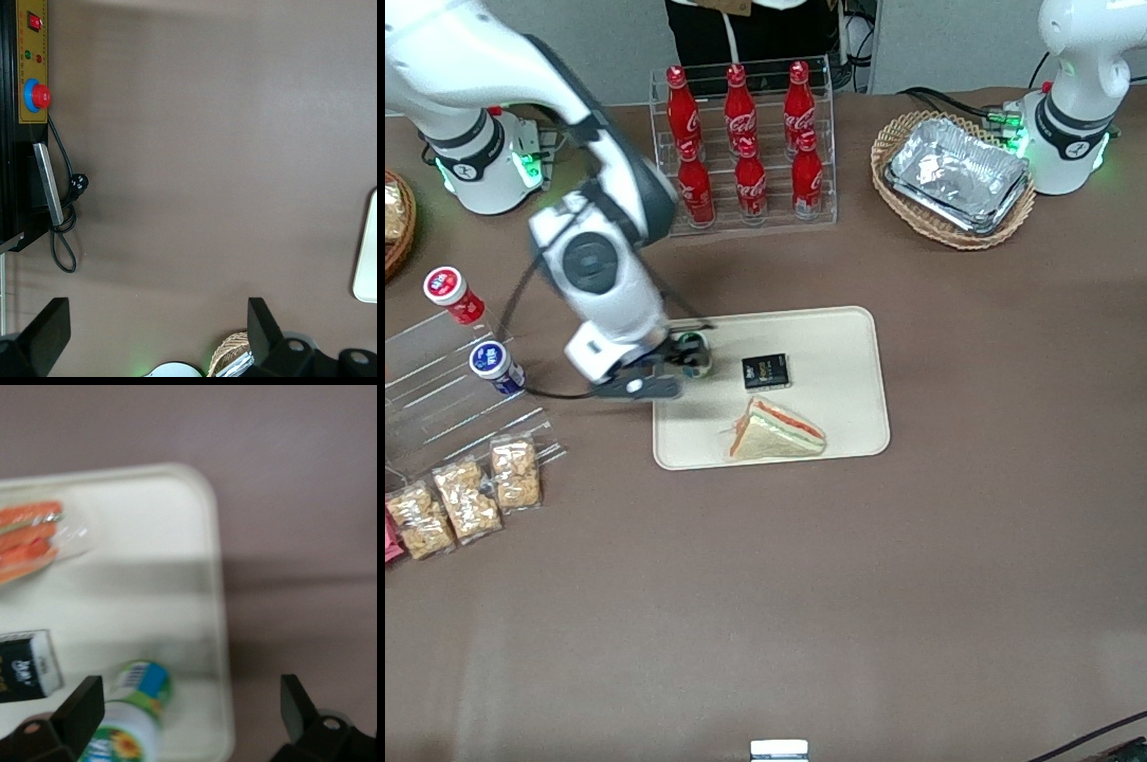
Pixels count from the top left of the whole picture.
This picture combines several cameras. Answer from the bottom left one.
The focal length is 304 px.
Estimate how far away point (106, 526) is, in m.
0.246
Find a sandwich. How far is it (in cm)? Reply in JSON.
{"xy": [11, 546], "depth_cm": 21.1}
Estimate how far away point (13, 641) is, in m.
0.243
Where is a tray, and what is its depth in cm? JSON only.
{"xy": [187, 526], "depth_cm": 24.3}
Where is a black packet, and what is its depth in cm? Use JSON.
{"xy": [8, 666], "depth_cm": 24.1}
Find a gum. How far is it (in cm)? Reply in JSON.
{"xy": [134, 707], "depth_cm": 20.7}
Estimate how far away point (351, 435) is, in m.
0.226
